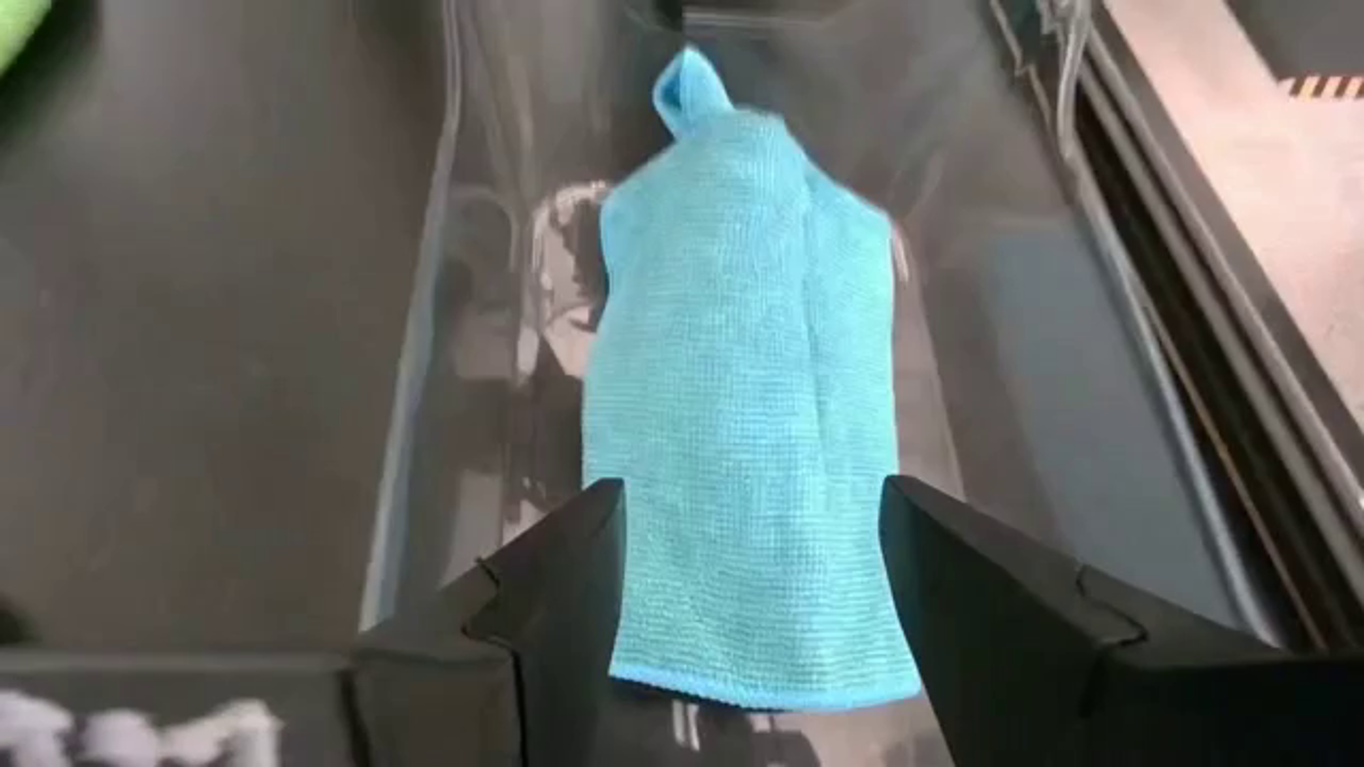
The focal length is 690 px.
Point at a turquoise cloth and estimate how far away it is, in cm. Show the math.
Pixel: (740, 395)
Endpoints: (719, 79), (760, 707)
Size in pixels = √((760 − 719)² + (707 − 79)²) = 629 px
True size ≈ 18.1 cm
Distance from the camera = focal length × true size ÷ size in pixels = 690 × 18.1 ÷ 629 = 19.9 cm
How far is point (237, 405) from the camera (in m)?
0.22
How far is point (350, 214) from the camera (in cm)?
25.9
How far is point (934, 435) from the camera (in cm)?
24.4
